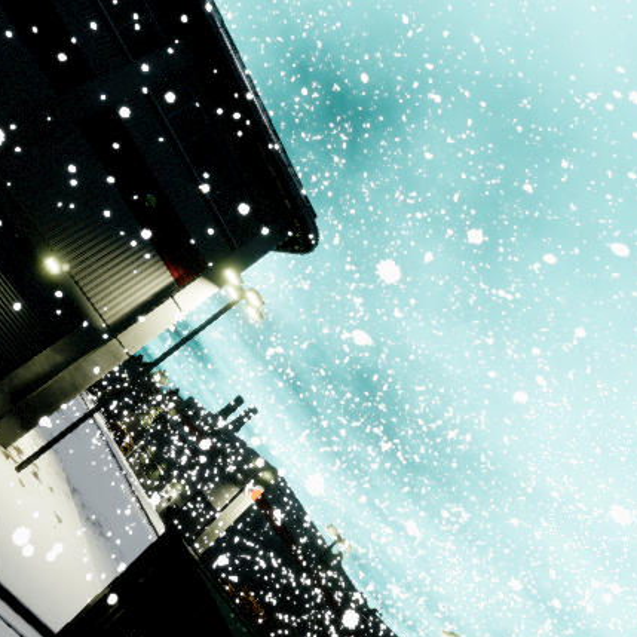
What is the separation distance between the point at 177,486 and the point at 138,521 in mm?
17323

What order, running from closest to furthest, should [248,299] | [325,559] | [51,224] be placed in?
1. [51,224]
2. [248,299]
3. [325,559]

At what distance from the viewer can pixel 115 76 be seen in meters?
15.2

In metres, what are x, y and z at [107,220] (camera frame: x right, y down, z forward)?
(-7.69, -3.57, 16.19)

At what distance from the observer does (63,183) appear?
15.1m

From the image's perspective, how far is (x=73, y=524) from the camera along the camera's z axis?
17373 mm

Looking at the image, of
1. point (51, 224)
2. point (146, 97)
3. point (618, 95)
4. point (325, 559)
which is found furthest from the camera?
point (325, 559)

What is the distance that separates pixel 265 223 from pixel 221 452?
130 feet

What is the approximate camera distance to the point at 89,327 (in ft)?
54.4

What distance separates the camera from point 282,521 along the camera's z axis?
4891 centimetres

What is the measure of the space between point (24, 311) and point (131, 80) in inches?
350

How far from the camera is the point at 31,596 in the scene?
10549 millimetres

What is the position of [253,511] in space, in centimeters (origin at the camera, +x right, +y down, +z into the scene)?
(-646, 1753, 4625)

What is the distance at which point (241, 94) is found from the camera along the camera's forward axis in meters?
17.0

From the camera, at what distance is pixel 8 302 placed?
49.7ft

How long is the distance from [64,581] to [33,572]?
1.81 m

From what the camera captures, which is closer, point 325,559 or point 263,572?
point 263,572

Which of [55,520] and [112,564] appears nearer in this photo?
[55,520]

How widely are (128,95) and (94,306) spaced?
7.64 meters

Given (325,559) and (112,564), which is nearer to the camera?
(112,564)

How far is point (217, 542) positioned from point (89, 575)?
118 ft

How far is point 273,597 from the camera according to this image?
50.0 m

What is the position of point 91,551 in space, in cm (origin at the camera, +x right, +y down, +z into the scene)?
(-874, 869, 1847)
